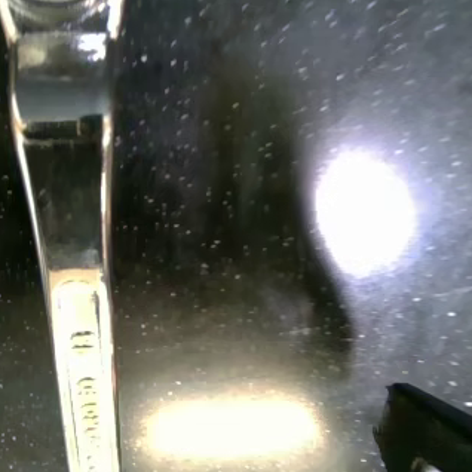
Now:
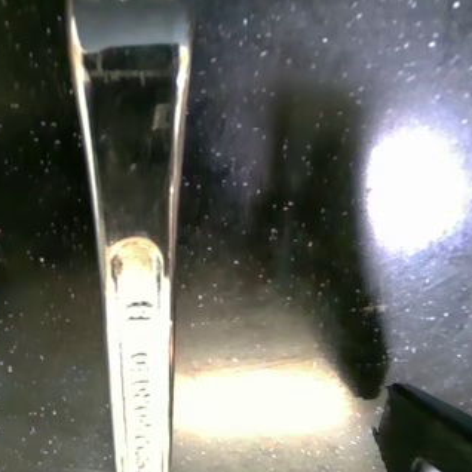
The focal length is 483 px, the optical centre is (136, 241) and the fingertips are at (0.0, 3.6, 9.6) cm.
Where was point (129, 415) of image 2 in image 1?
[80, 436]
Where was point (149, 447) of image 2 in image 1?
[100, 467]
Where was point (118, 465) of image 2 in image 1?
out of view
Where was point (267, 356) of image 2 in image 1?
[207, 379]
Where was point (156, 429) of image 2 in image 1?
[106, 450]
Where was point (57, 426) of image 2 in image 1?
[16, 452]
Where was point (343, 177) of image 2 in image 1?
[261, 218]
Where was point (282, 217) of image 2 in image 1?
[211, 254]
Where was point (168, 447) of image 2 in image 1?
[118, 467]
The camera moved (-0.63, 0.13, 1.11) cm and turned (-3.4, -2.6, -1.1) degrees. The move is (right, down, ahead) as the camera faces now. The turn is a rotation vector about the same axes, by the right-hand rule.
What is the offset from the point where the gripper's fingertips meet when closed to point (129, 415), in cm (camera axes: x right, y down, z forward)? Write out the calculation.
Match in image 1: (80, 436)
Lens distortion: small
Corrected for the turn = (80, 436) rotated by (3.4, 2.6, 1.1) degrees = (100, 402)
Parallax in x = 100 − 129 = -29 px
Pixels from centre = 100 − 136 = -36 px
Depth = (focal length × move right − pixels from centre × move ahead) / parallax = (483 × (-0.63) − (-36) × 1.11) / (-29) = (-304.29 − (-39.96)) / (-29) = -264.33 / (-29) = 9.1 cm
Right of the camera = (x − centre x) × depth / focal length = (129 − 136) × 9.1 / 483 = -0.1 cm
Down from the camera = (y − centre y) × depth / focal length = (415 − 241) × 9.1 / 483 = 3.3 cm
From the fingertips = (right, down, depth) − fingertips = (-0.1, 3.3, 9.1) − (0.0, 3.6, 9.6) = (-0.1, -0.3, -0.5) cm
Between the fingers? yes
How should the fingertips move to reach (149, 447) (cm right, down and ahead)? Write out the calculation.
Match in image 1: (100, 467)
Lens distortion: small
Corrected for the turn = (100, 467) rotated by (3.4, 2.6, 1.1) degrees = (119, 432)
Parallax in x = 119 − 149 = -30 px
Pixels from centre = 119 − 136 = -17 px
Depth = (focal length × move right − pixels from centre × move ahead) / parallax = (483 × (-0.63) − (-17) × 1.11) / (-30) = (-304.29 − (-18.87)) / (-30) = -285.42 / (-30) = 9.5 cm
Right of the camera = (x − centre x) × depth / focal length = (149 − 136) × 9.5 / 483 = 0.3 cm
Down from the camera = (y − centre y) × depth / focal length = (447 − 241) × 9.5 / 483 = 4.1 cm
From the fingertips = (right, down, depth) − fingertips = (0.3, 4.1, 9.5) − (0.0, 3.6, 9.6) = (0.3, 0.5, -0.1) cm
Between the fingers? yes
